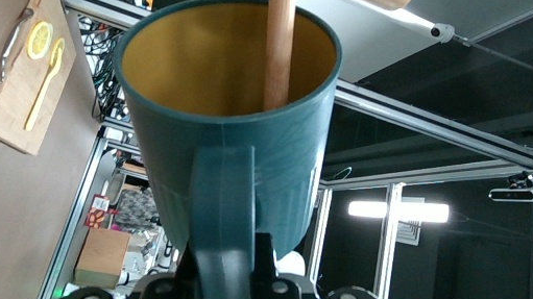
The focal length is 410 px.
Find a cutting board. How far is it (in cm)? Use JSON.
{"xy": [3, 113], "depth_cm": 58.5}
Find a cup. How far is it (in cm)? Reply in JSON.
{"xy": [233, 166], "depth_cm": 11.5}
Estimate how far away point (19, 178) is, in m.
0.830
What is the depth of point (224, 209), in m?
0.109
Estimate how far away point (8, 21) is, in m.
0.538
